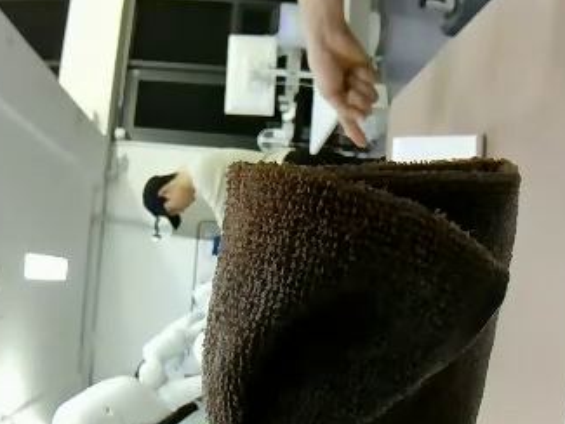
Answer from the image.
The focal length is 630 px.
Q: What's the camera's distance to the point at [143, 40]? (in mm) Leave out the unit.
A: 5666
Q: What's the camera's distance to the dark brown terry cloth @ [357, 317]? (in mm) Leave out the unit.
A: 120
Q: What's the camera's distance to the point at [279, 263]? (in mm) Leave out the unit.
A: 119
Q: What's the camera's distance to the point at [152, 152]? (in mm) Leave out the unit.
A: 5598
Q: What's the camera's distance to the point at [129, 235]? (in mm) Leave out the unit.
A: 5551
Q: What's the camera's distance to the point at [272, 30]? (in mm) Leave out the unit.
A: 5774
